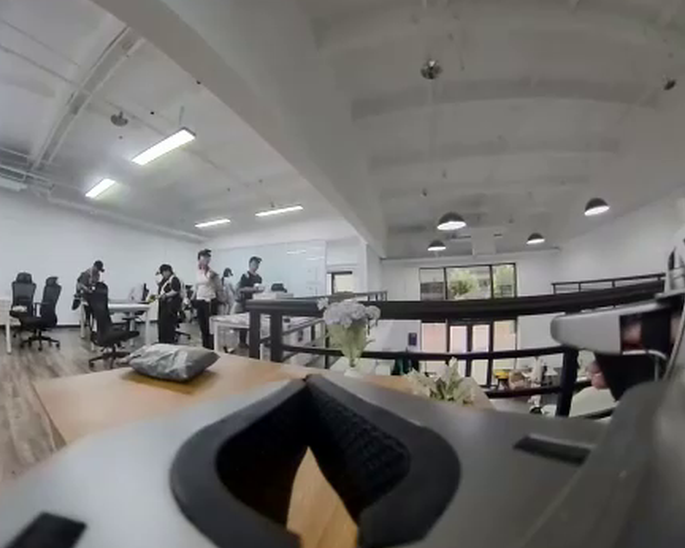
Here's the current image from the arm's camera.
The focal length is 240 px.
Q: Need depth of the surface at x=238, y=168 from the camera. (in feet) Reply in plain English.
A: It's about 13.4 ft away.
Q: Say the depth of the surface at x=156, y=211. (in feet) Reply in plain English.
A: The surface at x=156, y=211 sits about 15.4 ft away.
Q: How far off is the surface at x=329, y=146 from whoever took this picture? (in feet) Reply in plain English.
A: 6.9 ft.
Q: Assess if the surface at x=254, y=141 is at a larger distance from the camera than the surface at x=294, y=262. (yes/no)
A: no
